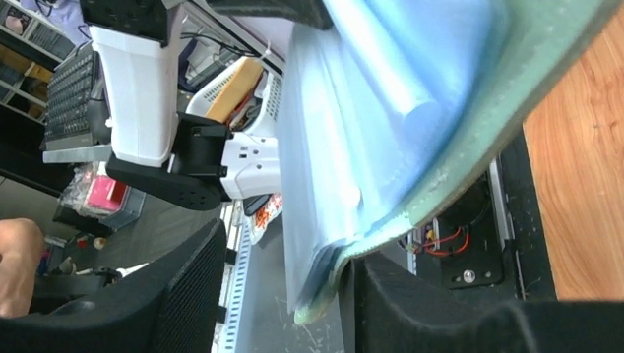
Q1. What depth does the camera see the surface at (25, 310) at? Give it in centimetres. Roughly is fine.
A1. 84

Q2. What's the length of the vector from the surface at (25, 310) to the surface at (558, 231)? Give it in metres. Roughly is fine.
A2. 0.95

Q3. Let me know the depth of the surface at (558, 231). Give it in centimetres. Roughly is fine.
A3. 45

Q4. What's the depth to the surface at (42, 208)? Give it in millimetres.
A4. 3855

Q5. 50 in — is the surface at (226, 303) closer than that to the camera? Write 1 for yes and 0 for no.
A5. 1

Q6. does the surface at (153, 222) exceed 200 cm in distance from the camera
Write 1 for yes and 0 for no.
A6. 1

